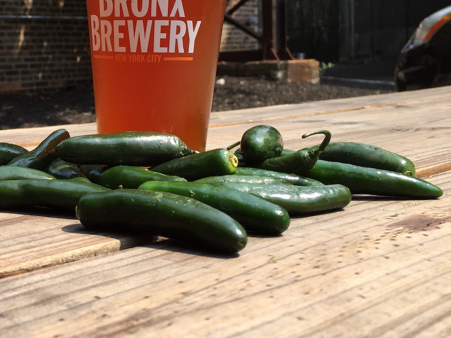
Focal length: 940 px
the curved green pepper seen at (161, 218) estimated length: 7.6 centimetres.
the beer glass seen at (157, 12)/the pile of green peppers seen at (171, 183) closer to camera: The pile of green peppers.
